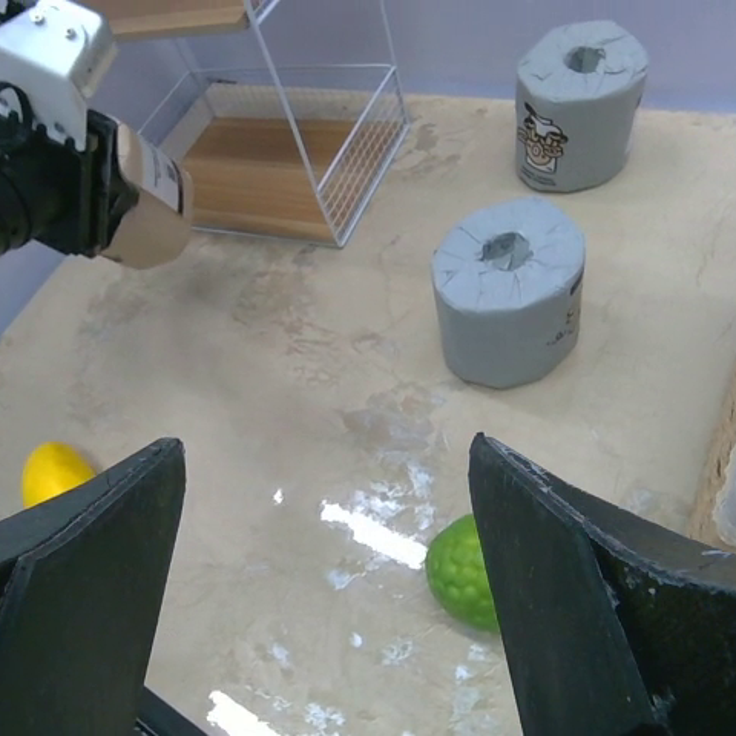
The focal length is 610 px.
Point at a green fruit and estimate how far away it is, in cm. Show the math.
Pixel: (456, 560)
Opposite edges: (446, 528), (468, 625)
Apparent span = sqrt((468 - 446)^2 + (625 - 528)^2) = 99 px
Actual span: about 6.2 cm
Distance from the camera = focal length * actual span / apparent span = 610 * 6.2 / 99 = 38.2 cm
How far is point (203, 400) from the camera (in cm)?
59.7
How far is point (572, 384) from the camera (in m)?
0.488
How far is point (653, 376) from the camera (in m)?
0.470
